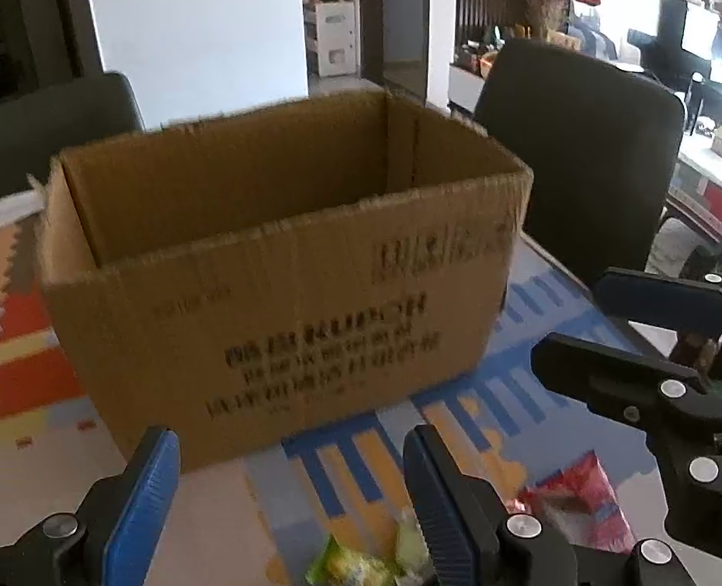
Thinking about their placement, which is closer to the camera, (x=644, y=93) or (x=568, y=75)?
(x=644, y=93)

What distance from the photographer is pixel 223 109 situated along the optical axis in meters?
1.325

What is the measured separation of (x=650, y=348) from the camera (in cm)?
34.2

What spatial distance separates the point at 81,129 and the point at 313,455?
642mm

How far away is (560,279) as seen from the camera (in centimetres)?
40.4

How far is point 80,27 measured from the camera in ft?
3.184

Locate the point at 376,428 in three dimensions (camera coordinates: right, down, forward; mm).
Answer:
(11, 83, 286)

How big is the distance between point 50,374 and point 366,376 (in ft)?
0.780

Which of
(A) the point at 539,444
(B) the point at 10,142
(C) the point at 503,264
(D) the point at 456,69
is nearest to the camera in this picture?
(C) the point at 503,264

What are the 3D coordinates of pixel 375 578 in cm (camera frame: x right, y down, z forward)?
(1.1, 14.1, 20.7)

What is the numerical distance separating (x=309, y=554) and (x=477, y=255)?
0.177 m

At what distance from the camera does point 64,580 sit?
0.180 feet

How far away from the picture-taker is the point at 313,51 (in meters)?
3.361

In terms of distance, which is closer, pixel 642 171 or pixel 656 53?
pixel 642 171

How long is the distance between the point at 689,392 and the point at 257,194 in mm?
288

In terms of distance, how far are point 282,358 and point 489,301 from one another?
0.403 feet

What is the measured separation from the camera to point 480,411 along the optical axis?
29.7cm

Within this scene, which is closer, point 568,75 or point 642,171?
point 642,171

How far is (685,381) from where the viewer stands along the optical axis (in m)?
0.098

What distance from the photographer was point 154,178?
10.95 inches

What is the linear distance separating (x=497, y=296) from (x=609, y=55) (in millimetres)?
3751

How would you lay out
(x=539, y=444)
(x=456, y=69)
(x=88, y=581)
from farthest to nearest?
1. (x=456, y=69)
2. (x=539, y=444)
3. (x=88, y=581)

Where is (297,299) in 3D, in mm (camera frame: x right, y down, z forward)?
(-27, 3, 202)
